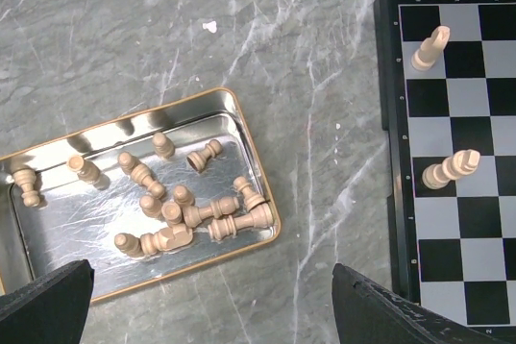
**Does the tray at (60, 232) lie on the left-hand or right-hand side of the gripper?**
left

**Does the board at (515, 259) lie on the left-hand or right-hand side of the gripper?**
right

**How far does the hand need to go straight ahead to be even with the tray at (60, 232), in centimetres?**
11.9

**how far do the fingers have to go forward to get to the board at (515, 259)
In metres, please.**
0.093

